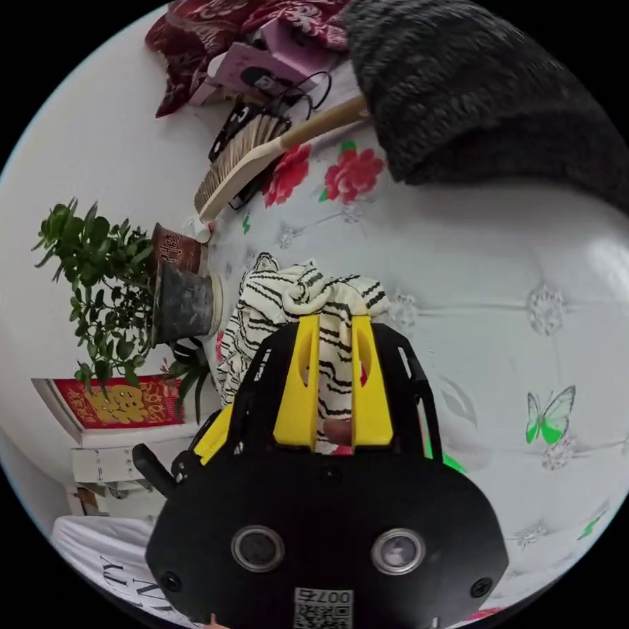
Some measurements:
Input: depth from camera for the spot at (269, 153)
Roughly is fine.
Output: 9 in
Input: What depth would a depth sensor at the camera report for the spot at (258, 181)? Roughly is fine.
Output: 13 in
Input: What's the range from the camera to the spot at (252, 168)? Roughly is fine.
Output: 10 in
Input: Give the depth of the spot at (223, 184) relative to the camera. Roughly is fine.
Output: 11 in
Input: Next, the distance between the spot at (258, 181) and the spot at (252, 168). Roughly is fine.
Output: 3 in
